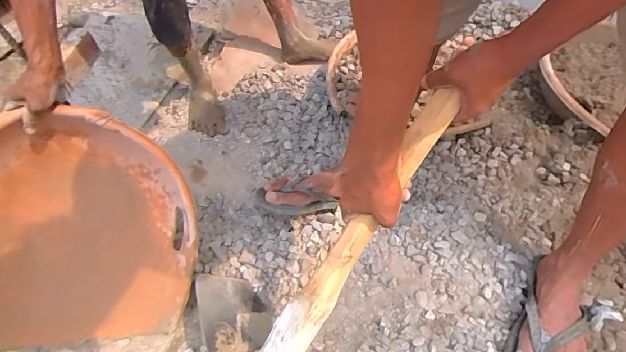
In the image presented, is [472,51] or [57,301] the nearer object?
[472,51]

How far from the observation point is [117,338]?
740mm

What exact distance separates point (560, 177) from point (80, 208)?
101.0 cm

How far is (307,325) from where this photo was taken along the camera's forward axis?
0.57 m

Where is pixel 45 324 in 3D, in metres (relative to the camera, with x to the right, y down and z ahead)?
(-0.451, 0.249, 0.653)

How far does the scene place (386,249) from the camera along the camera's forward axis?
33.27 inches

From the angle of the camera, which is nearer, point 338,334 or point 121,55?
point 338,334

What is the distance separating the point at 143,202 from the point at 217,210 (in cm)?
21.9

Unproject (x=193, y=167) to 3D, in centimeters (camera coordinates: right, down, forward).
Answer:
(-31.9, -2.4, 104.1)

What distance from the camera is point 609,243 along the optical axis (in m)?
0.62

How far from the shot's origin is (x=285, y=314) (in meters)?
0.60

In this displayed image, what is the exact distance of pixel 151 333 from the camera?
76.0cm

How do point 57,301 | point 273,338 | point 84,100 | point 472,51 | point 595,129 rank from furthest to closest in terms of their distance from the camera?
point 84,100
point 595,129
point 57,301
point 273,338
point 472,51

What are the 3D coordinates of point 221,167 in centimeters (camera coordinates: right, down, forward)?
(-24.7, -2.4, 105.2)

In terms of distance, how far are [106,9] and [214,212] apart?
1094 millimetres

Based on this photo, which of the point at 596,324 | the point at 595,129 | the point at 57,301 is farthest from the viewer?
the point at 595,129

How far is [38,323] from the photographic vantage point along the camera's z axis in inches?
25.54

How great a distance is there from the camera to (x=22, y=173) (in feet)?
2.25

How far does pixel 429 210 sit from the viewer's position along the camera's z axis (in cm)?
87.9

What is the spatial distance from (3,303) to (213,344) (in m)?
0.35

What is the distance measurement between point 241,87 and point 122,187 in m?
0.54

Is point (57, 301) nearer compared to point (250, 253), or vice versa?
point (57, 301)

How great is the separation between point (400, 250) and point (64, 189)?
26.56 inches
